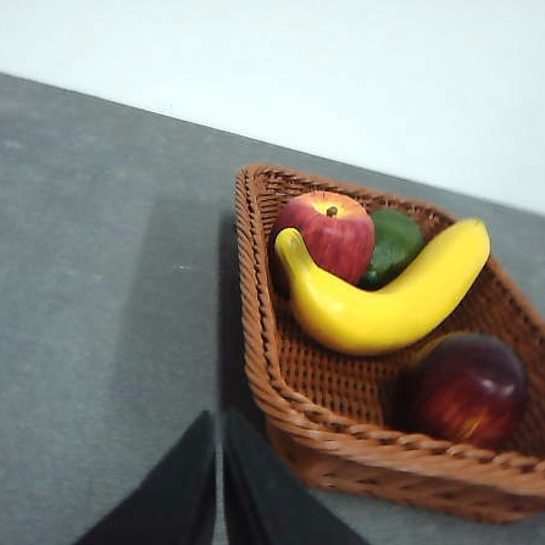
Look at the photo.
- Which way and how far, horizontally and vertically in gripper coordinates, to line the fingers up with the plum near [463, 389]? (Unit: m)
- right 0.11 m, down 0.06 m
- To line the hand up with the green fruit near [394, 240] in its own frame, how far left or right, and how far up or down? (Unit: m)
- right 0.12 m, down 0.03 m
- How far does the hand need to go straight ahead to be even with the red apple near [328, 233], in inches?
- about 9 in
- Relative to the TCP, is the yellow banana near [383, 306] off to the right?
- yes
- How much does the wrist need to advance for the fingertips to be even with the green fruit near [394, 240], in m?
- about 0.28 m
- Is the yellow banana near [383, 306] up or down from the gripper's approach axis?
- down
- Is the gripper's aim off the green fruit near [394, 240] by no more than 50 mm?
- no
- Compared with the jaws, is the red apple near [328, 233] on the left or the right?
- right
